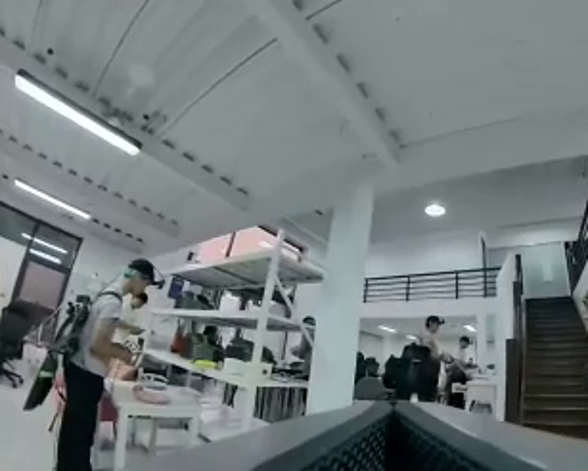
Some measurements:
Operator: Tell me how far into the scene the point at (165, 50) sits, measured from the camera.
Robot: about 6.2 feet
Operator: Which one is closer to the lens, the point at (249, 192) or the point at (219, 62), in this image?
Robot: the point at (219, 62)
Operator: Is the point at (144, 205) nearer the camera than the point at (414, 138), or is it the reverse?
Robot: the point at (414, 138)
